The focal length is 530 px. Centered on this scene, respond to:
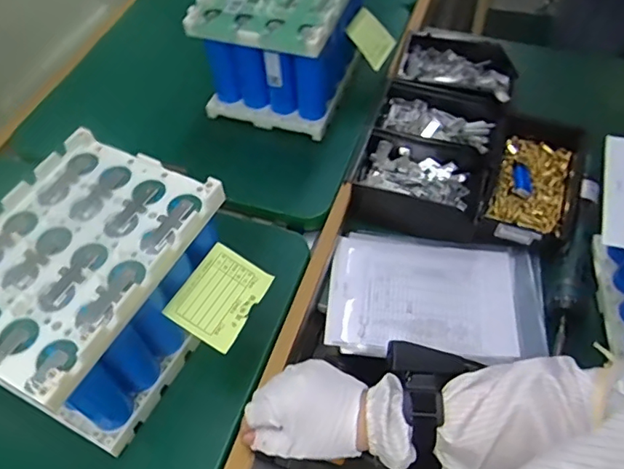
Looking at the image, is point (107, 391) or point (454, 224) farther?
point (454, 224)

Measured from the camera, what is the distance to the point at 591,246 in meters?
0.640

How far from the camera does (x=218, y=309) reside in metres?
0.500

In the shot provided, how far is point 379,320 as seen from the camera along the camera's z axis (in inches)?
24.37

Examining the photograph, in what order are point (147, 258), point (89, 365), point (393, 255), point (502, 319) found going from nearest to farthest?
1. point (89, 365)
2. point (147, 258)
3. point (502, 319)
4. point (393, 255)

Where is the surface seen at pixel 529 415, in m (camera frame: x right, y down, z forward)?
(0.175, 0.145, 0.420)

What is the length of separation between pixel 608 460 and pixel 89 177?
48.2 cm

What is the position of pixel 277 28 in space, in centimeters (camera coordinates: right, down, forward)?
(-4.2, -24.9, 65.3)

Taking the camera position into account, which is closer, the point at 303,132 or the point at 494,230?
the point at 494,230

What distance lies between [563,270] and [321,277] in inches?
11.15

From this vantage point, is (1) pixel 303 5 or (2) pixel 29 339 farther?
(1) pixel 303 5

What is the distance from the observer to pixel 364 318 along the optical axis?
0.621 m

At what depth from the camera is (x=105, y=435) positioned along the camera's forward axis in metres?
0.494

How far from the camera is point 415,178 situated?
0.720 m

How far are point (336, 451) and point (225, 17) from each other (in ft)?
1.730

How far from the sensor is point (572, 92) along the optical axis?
912 millimetres

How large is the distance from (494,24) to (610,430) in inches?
76.29

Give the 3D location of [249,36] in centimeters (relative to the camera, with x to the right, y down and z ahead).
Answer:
(-7.5, -23.9, 65.3)

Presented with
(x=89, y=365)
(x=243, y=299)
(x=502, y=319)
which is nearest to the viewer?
(x=89, y=365)

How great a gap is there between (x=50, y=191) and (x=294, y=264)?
0.272 m

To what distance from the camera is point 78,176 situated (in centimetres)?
52.5

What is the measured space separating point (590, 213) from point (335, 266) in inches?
12.81

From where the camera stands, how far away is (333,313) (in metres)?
0.631
